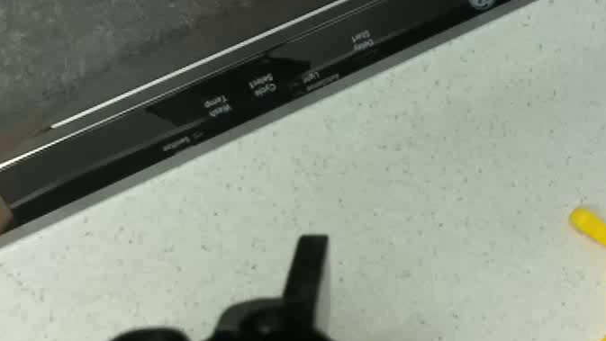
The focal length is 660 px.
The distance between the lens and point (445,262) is 15.6 inches.
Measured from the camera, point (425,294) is 15.8 inches away.
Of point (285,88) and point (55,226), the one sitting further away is point (285,88).
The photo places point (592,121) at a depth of 15.3 inches.
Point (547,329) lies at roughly 16.8 inches from the camera.
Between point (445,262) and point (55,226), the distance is 8.6 inches.
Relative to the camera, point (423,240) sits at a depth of 15.4 inches.
